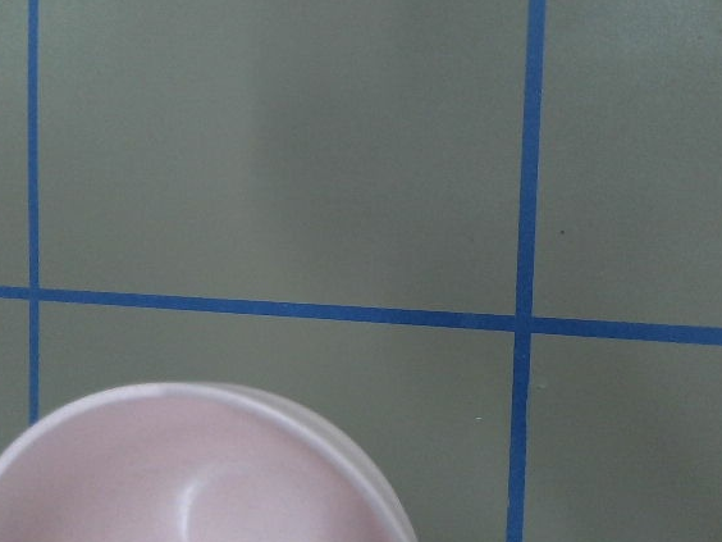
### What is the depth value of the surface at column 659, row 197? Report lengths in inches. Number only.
13.4

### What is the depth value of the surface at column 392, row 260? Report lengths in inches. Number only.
15.5

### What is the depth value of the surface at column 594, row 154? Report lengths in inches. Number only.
13.8

